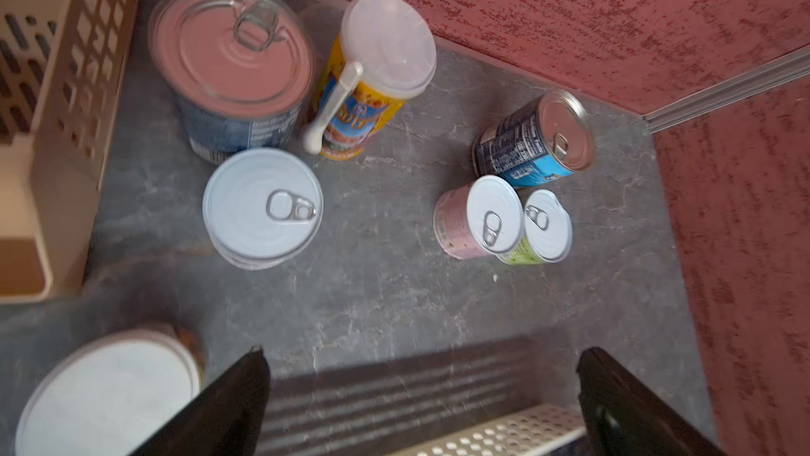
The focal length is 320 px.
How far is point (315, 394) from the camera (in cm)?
26.4
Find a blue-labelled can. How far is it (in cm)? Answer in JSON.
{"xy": [537, 147], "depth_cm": 32.0}
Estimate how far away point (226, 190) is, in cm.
21.3
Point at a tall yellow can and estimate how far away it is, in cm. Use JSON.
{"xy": [380, 69], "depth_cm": 19.7}
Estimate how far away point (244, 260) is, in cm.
21.0
